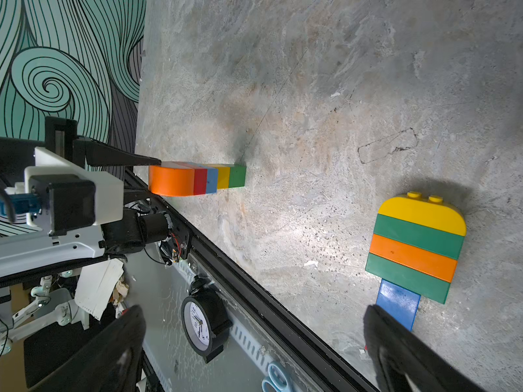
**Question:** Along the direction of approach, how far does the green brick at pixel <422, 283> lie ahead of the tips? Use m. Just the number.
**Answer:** 0.081

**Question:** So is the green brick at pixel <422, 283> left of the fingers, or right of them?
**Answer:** right

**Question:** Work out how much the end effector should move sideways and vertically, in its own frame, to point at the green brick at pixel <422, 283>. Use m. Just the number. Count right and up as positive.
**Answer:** [0.151, -0.066]

